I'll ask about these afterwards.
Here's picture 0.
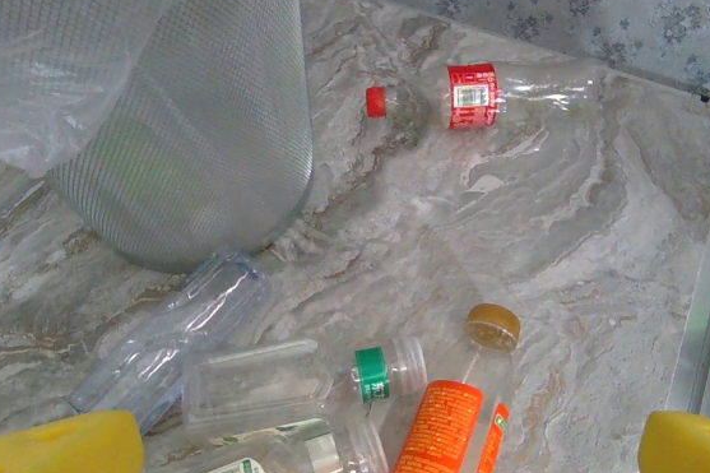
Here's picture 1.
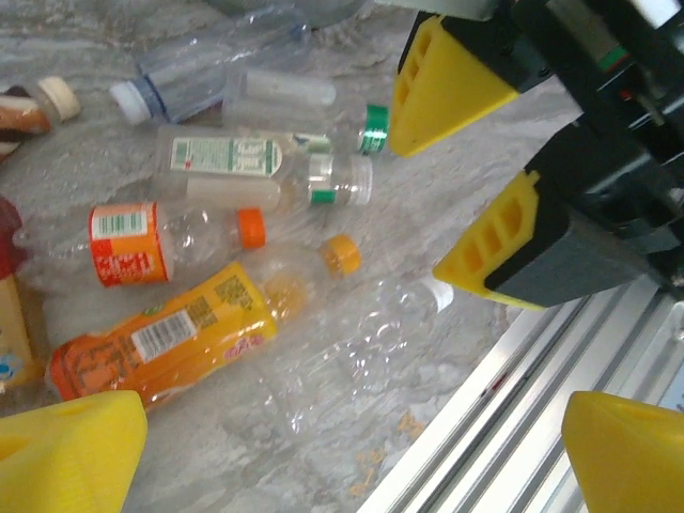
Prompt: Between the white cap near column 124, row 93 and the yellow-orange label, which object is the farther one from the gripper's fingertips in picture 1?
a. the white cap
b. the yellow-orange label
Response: a.

